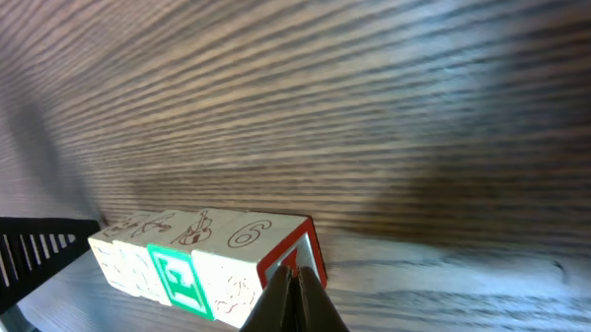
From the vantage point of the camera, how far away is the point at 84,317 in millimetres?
360

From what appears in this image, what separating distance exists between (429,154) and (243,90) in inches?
2.46

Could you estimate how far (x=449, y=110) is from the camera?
0.076 m

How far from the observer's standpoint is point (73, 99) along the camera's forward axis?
17.8 cm

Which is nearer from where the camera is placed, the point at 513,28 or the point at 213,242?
the point at 513,28

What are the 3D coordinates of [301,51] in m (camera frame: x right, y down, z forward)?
(0.002, -0.033, 0.091)

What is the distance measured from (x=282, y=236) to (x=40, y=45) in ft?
0.594

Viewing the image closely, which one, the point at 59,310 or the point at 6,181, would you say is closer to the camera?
the point at 6,181

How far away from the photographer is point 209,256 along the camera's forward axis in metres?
0.100

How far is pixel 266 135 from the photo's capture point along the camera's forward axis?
0.110 m

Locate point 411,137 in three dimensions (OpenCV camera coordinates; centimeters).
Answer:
(3.0, -0.7, 8.3)

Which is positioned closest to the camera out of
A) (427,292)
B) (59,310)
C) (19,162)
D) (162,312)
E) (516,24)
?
(516,24)

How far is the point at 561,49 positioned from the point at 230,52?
0.086 metres

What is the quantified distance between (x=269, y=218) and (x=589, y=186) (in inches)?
3.50

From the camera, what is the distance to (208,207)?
14.4 cm

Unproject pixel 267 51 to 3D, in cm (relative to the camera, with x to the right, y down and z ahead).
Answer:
(-0.8, -3.5, 9.7)

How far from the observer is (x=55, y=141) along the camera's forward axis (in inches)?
8.47

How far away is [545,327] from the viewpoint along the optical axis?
0.082 meters

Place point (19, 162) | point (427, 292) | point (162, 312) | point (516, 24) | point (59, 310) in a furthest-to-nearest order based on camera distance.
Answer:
point (59, 310), point (19, 162), point (162, 312), point (427, 292), point (516, 24)

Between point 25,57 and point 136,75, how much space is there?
115 mm

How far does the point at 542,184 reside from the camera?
71mm

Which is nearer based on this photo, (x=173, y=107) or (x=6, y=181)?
(x=173, y=107)

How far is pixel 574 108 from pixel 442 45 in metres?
0.029
